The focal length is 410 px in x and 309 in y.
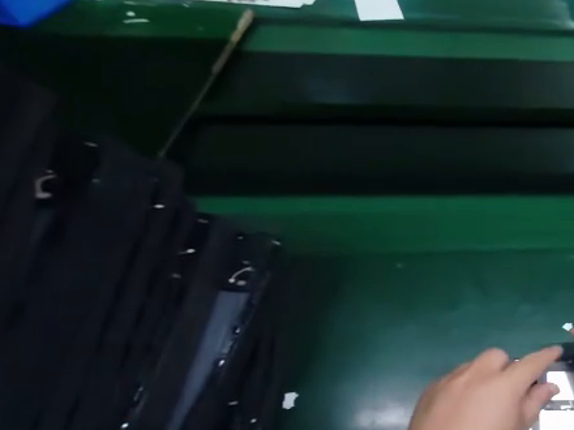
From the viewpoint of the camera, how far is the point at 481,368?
0.281 metres

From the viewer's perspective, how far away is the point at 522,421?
0.241 metres

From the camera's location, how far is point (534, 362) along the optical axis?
27.2 centimetres

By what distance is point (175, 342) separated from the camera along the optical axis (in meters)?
0.345

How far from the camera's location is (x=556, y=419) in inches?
10.36

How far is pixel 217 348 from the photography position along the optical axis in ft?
1.150
